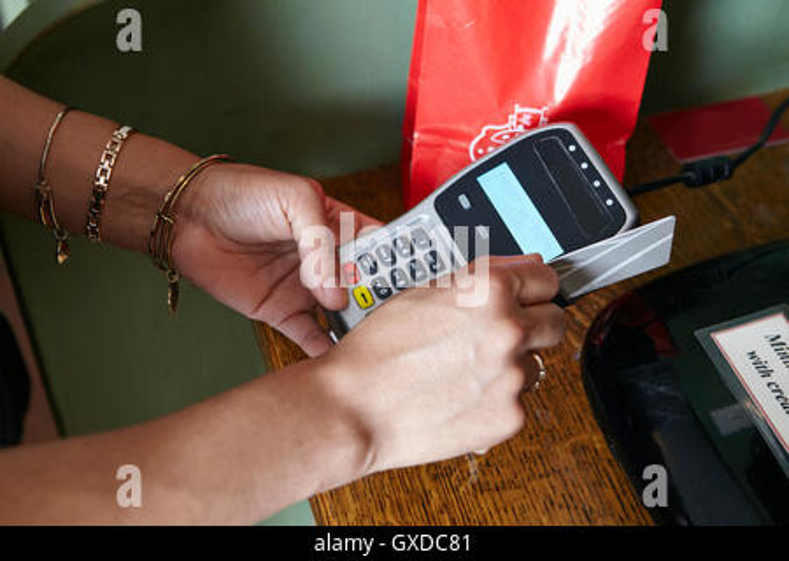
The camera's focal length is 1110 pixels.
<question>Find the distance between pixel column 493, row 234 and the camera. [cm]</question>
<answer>53.3 centimetres</answer>
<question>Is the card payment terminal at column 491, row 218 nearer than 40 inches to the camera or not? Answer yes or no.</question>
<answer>yes</answer>
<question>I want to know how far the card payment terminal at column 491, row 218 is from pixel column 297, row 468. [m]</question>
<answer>0.166 metres</answer>
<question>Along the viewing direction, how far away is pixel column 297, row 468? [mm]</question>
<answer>436 millimetres</answer>
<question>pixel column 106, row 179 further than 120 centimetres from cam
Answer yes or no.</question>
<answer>no</answer>
